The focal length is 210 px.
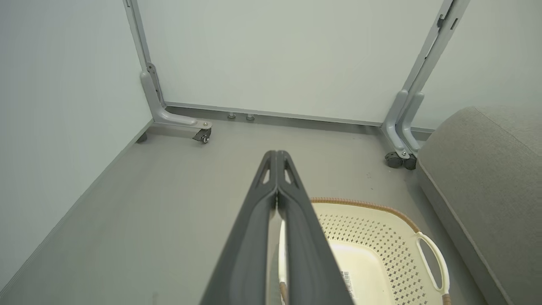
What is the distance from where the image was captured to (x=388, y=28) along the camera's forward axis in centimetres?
66.0

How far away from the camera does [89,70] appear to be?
0.459m

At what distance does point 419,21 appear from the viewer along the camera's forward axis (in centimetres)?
64.6

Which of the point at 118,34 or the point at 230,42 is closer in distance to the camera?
the point at 118,34

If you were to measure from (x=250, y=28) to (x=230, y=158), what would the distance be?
1.448 ft

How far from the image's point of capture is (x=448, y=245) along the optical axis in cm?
56.5

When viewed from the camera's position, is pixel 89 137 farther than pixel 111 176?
No

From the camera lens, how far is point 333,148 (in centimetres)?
84.1

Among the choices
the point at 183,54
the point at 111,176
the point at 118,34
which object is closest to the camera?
the point at 118,34

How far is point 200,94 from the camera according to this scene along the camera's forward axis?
819mm

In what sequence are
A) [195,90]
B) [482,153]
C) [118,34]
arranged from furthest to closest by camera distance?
[195,90]
[118,34]
[482,153]

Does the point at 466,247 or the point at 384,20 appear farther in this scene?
the point at 384,20

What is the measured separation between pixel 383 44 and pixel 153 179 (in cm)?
87.9

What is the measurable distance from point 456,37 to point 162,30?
98.2 cm

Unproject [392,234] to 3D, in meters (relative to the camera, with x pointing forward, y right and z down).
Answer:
(0.472, 0.277, 0.208)

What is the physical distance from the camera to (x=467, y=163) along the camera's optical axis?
493 millimetres

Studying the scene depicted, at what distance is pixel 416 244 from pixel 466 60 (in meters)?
0.708

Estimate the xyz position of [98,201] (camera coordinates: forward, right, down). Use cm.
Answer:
(57.2, -50.6, 16.4)

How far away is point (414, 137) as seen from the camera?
2.956 feet

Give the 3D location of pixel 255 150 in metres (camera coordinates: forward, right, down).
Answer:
(0.791, -0.066, 0.022)

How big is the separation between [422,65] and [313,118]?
1.421ft

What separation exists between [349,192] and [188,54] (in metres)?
0.729

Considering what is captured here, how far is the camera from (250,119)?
3.070ft
